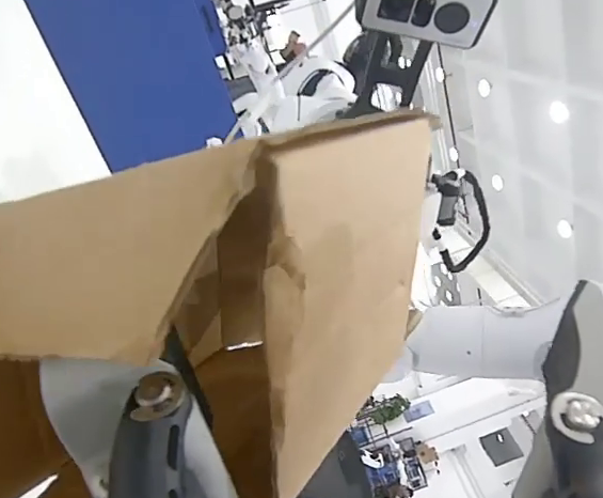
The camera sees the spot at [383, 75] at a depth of 31 centimeters.
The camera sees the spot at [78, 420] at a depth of 9 centimeters.
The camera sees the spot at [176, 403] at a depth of 9 centimeters.
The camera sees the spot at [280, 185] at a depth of 8 centimeters.
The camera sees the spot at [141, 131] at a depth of 148 centimeters.
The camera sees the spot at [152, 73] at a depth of 142 centimeters.
